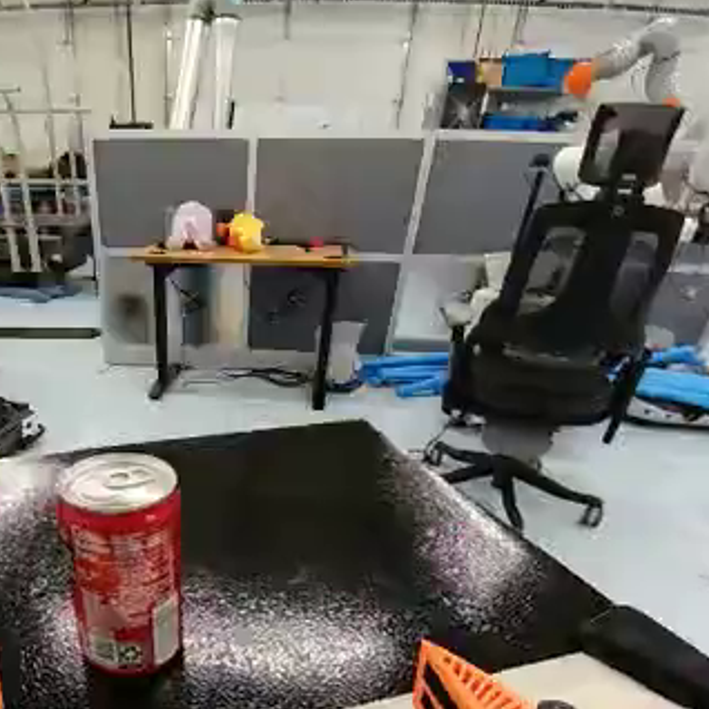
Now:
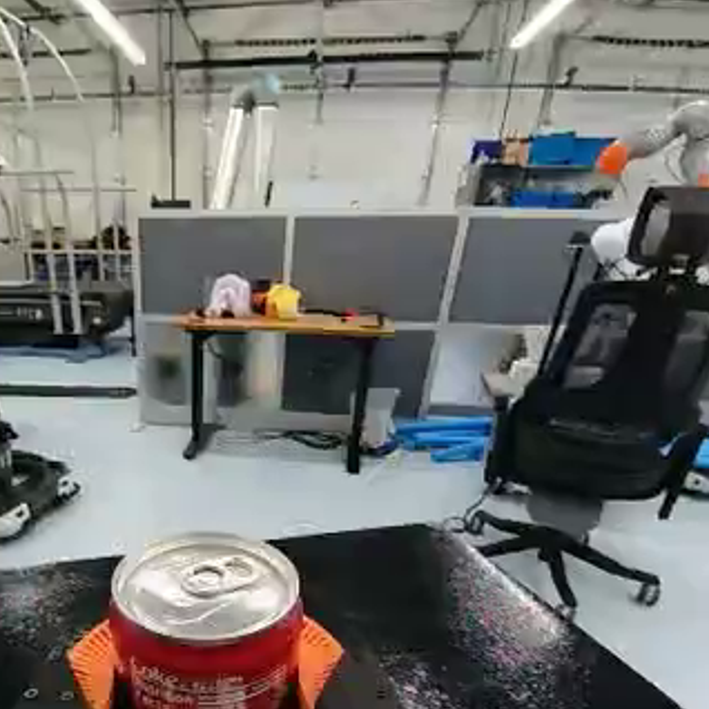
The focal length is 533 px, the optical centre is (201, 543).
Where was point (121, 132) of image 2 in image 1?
[74, 47]
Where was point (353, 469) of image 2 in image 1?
[318, 406]
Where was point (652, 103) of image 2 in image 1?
[627, 23]
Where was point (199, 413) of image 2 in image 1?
[164, 353]
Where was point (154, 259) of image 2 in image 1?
[111, 185]
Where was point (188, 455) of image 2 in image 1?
[154, 397]
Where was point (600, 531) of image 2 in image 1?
[552, 459]
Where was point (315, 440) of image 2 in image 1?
[281, 378]
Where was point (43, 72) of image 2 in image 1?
out of view
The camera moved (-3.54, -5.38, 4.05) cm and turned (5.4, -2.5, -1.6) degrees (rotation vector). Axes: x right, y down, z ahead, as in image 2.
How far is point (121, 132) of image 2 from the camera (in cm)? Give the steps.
Match in image 1: (74, 47)
Lens distortion: too large to triangulate
Depth by eye ≈ 644.0 cm
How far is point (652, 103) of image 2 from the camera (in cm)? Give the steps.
Match in image 1: (627, 23)
Lens distortion: too large to triangulate
Depth by eye ≈ 591.5 cm
